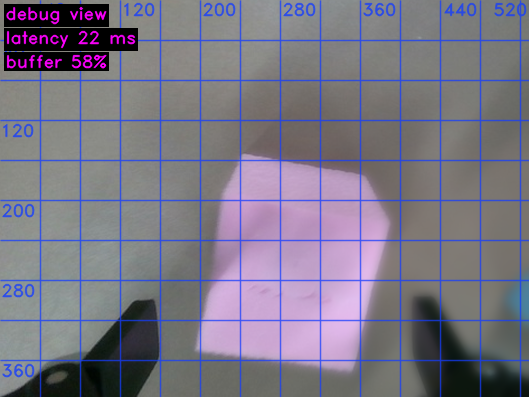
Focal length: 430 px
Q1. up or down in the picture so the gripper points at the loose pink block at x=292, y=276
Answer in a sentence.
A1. As shown by the wrist cam, the gripper reaches the loose pink block at x=292, y=276 in aim by moving up.

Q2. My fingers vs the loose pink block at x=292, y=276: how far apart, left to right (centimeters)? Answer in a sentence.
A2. In the left-right direction, the loose pink block at x=292, y=276 is displaced from the claw by 0.3 cm right.

